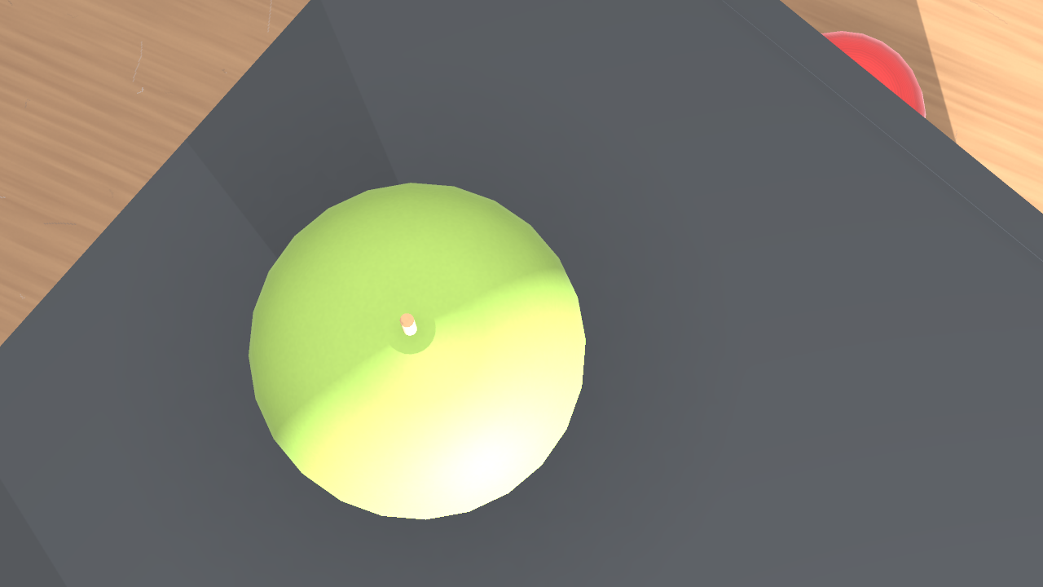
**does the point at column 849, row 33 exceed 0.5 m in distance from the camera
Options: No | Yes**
Yes

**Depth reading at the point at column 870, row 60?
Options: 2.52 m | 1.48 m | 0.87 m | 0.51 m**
0.87 m

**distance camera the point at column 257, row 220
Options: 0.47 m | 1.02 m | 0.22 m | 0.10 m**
0.47 m

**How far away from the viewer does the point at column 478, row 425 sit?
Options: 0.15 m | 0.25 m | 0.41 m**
0.41 m

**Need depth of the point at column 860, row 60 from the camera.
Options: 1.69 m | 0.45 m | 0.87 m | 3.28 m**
0.87 m

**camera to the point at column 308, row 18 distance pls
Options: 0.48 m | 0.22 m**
0.48 m

